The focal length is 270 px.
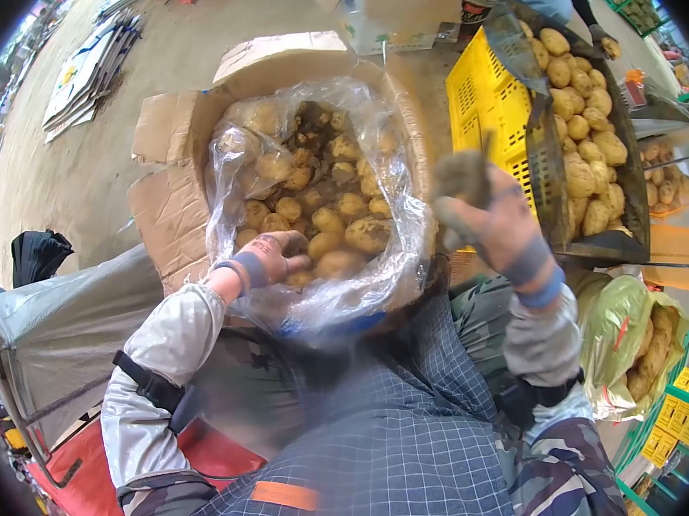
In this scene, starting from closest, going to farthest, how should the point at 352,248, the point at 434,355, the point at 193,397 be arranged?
the point at 193,397 < the point at 434,355 < the point at 352,248

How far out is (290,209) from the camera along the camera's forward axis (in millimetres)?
547

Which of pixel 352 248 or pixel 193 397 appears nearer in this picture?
pixel 193 397

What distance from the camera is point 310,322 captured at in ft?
1.229

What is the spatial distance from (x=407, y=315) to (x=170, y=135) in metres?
0.677

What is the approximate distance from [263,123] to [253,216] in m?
0.204

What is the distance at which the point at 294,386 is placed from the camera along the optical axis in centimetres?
37.8

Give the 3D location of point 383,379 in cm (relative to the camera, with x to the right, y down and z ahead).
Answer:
(6.1, 19.5, 39.1)

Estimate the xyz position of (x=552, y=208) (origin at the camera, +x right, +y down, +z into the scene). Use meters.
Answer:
(0.327, -0.080, 0.319)

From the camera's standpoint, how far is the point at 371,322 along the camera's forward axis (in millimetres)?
412

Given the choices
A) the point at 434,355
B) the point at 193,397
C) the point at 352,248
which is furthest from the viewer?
the point at 352,248

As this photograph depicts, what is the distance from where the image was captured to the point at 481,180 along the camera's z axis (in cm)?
19.1

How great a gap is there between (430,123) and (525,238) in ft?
2.786

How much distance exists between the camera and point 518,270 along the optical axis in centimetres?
17.8

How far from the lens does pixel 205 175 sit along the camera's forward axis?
47.7 cm

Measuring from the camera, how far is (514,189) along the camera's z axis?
0.182 meters

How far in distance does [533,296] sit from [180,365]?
14.34 inches

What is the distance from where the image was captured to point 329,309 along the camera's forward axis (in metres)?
0.375

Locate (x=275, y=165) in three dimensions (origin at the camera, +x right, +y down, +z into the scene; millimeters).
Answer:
(-137, -183, 489)

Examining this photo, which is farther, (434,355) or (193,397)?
(434,355)

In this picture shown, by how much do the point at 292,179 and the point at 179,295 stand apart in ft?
1.140

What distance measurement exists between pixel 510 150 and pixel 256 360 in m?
0.624
